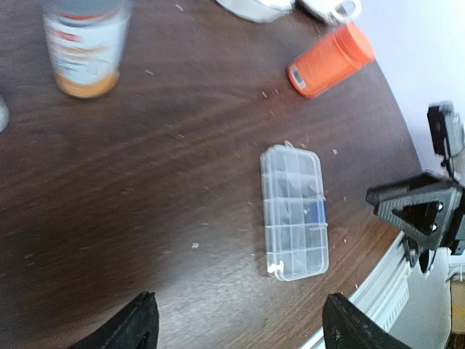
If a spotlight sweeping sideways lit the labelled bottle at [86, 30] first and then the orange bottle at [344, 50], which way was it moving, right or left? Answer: Right
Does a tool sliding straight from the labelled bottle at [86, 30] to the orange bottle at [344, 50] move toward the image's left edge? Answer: No
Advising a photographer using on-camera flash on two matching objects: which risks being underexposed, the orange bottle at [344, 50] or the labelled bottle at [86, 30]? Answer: The orange bottle
